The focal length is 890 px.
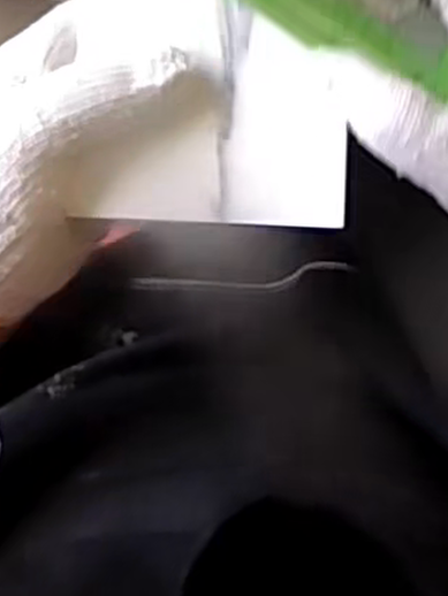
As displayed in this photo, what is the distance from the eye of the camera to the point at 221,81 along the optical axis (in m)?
0.321

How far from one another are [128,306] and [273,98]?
0.608 ft

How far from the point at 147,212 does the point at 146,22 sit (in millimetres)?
71

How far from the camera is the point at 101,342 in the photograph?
479 millimetres

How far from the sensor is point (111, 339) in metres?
0.479

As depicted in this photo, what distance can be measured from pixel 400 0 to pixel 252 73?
6.0cm

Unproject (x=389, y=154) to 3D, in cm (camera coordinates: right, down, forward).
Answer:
(5.7, -5.0, 30.4)

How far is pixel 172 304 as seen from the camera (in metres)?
0.475

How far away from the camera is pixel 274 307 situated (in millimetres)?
469

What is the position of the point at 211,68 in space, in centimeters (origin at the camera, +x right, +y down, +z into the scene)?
(-0.5, -8.4, 32.0)

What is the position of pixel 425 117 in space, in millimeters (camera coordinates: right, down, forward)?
(67, -60, 293)

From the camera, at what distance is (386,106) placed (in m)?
0.296

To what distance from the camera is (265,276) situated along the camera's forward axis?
471 mm

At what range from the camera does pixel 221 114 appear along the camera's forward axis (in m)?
0.322

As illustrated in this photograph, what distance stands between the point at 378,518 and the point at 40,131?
214 millimetres

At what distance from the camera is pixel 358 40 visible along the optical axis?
288 mm
